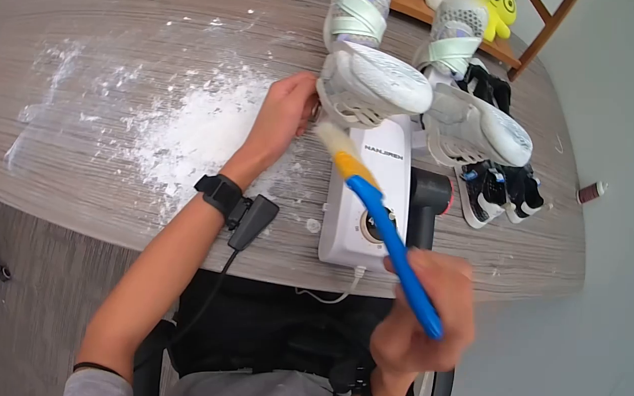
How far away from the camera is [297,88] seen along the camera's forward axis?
0.341 m

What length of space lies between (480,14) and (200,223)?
42.7cm

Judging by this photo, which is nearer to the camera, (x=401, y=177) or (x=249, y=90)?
(x=401, y=177)

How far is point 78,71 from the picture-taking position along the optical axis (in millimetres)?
362

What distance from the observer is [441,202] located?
41.5 centimetres

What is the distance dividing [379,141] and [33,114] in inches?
20.87

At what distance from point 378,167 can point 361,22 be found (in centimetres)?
17.7

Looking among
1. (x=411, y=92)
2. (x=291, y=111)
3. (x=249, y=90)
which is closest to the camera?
(x=411, y=92)

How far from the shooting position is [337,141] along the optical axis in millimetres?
233

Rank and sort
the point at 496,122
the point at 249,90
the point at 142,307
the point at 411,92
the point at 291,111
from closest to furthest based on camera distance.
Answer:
the point at 411,92, the point at 496,122, the point at 142,307, the point at 291,111, the point at 249,90

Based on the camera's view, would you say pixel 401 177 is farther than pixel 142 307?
Yes

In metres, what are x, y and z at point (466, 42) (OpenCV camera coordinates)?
(0.210, -0.195, 0.340)

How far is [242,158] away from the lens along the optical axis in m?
0.339

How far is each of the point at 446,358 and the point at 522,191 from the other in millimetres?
438

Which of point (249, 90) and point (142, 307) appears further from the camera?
point (249, 90)

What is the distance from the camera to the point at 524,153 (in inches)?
8.84

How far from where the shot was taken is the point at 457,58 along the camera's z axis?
13.81 inches

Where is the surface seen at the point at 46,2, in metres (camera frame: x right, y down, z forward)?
(-0.582, -0.435, 0.379)

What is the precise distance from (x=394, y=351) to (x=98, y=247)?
3.773 ft

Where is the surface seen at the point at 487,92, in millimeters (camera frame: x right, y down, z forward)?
(350, -194, 523)

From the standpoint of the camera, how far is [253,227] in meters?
0.345

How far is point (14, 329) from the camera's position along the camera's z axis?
0.708 metres

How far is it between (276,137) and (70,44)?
43.6 centimetres
